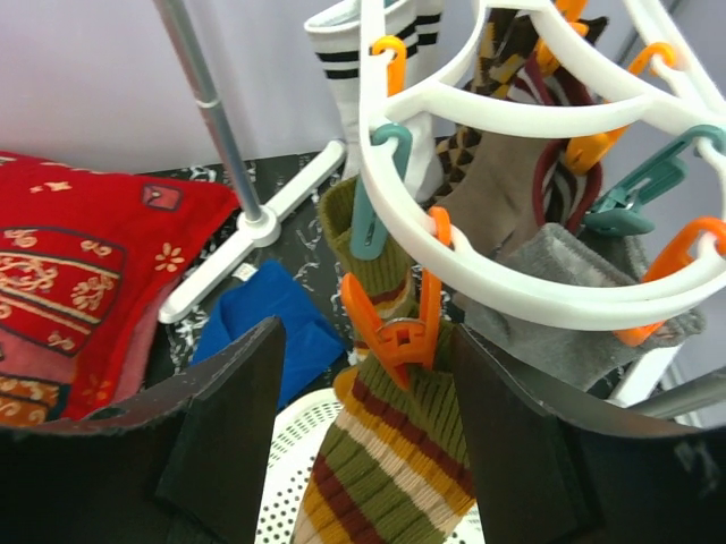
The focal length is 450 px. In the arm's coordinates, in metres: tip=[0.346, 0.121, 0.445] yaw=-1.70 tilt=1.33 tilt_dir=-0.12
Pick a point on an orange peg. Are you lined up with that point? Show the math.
Orange peg: at (397, 329)
Where the gripper would land, going straight down: (362, 334)
Offset right in the picture ≈ 0.012 m
Offset up in the picture ≈ 0.004 m
Picture right, in the arm's axes = (cos(yaw), sin(yaw)) = (cos(-1.70), sin(-1.70)) = (-0.129, -0.992)
Picture up, in the arm's axes = (-sin(yaw), cos(yaw)) = (0.992, -0.129)
Move = offset right · picture right + offset up · picture up = 0.012 · (-0.129, -0.992) + 0.004 · (0.992, -0.129) = (0.002, -0.012) m
Target = tip + move = (0.346, 0.121) + (0.002, -0.012) = (0.348, 0.109) m
Length of the move = √(0.002² + (-0.012)²) = 0.012 m
Lined up (within 0.02 m)? 0.012 < 0.02, so yes
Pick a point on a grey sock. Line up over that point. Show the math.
Grey sock: at (554, 258)
Where the gripper would land, going straight down: (362, 334)
Offset right in the picture ≈ 0.074 m
Offset up in the picture ≈ 0.034 m
Picture right, in the arm's axes = (cos(yaw), sin(yaw)) = (cos(-1.70), sin(-1.70)) = (-0.129, -0.992)
Picture up, in the arm's axes = (-sin(yaw), cos(yaw)) = (0.992, -0.129)
Move = offset right · picture right + offset up · picture up = 0.074 · (-0.129, -0.992) + 0.034 · (0.992, -0.129) = (0.024, -0.078) m
Target = tip + move = (0.346, 0.121) + (0.024, -0.078) = (0.370, 0.043) m
Length of the move = √(0.024² + (-0.078)²) = 0.082 m
Lined up before moving (within 0.02 m)? 0.082 ≥ 0.02, so no
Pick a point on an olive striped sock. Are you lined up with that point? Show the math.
Olive striped sock: at (386, 477)
Where the gripper would land, going straight down: (362, 334)
Offset right in the picture ≈ 0.006 m
Offset up in the picture ≈ -0.042 m
Picture right, in the arm's axes = (cos(yaw), sin(yaw)) = (cos(-1.70), sin(-1.70)) = (-0.129, -0.992)
Picture up, in the arm's axes = (-sin(yaw), cos(yaw)) = (0.992, -0.129)
Move = offset right · picture right + offset up · picture up = 0.006 · (-0.129, -0.992) + (-0.042) · (0.992, -0.129) = (-0.042, -0.001) m
Target = tip + move = (0.346, 0.121) + (-0.042, -0.001) = (0.304, 0.120) m
Length of the move = √((-0.042)² + (-0.001)²) = 0.042 m
Lined up (within 0.02 m)? 0.042 ≥ 0.02, so no
